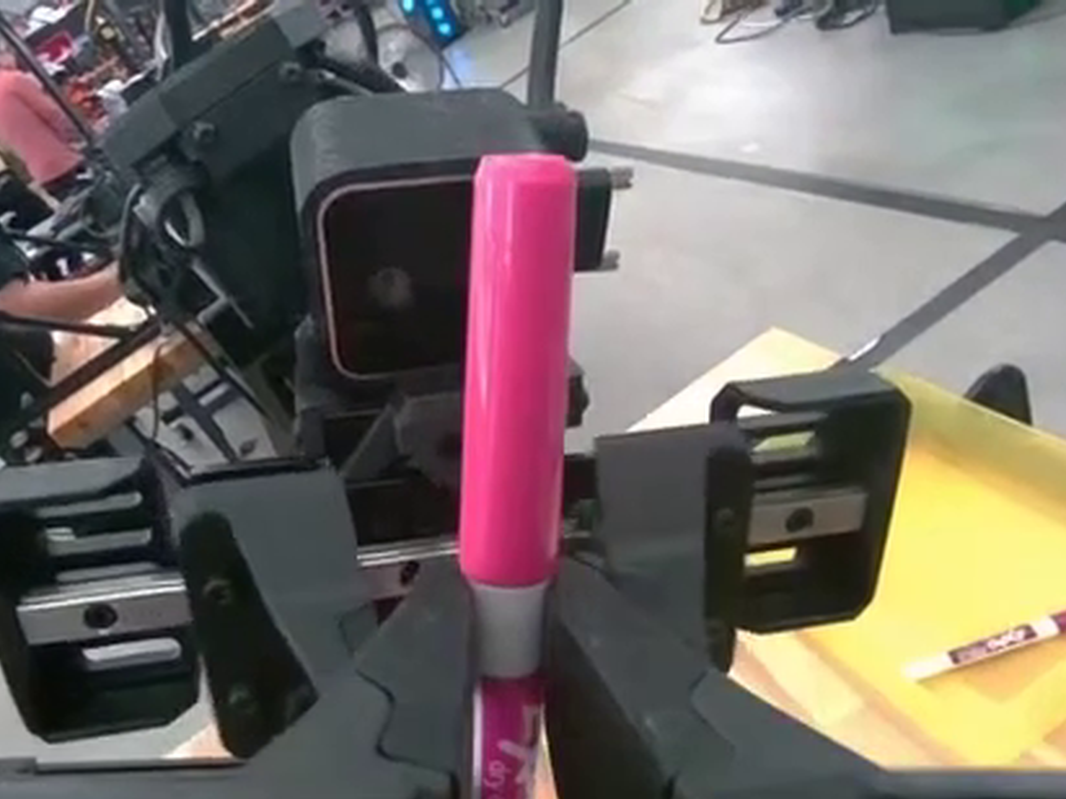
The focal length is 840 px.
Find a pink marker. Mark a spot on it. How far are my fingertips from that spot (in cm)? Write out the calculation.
Where the fingertips would meet: pixel (518, 604), depth ≈ 10.9 cm
Pink marker: pixel (523, 182), depth ≈ 8.2 cm
Forward = object depth - fingertip depth = 8.2 - 10.9 = -2.7 cm
Right of the fingertips ≈ -0.2 cm
Down from the fingertips ≈ -4.6 cm
Straight-line distance = √(forward² + right² + down²) = √((-2.7)² + (-0.2)² + (-4.6)²) = 5.3 cm
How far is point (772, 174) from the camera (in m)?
2.939
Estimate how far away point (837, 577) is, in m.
0.190
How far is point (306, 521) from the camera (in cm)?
14.6
